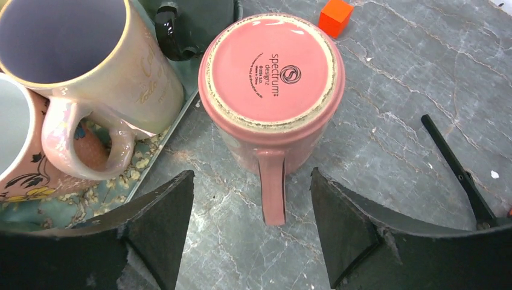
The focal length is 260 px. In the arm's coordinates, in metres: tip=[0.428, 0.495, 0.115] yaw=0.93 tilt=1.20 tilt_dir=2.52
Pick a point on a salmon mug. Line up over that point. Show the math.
Salmon mug: at (32, 180)
Spot straight below the gripper: (256, 196)
Error right in the image ~ -0.141 m
Error up in the image ~ -0.002 m
Image right, in the arm's axes = (cos(yaw), sin(yaw)) = (cos(0.93), sin(0.93)) = (0.598, 0.802)
Image up, in the arm's axes = (-sin(yaw), cos(yaw)) = (-0.802, 0.598)
Move = error right * image right + error up * image up = -0.141 * (0.598, 0.802) + (-0.002) * (-0.802, 0.598) = (-0.083, -0.114) m
Goal = tip + move = (0.428, 0.495) + (-0.083, -0.114) = (0.345, 0.381) m
Distance to move = sqrt((-0.083)**2 + (-0.114)**2) = 0.141 m
Lined up before the move (within 0.02 m)? 0.141 >= 0.02, so no
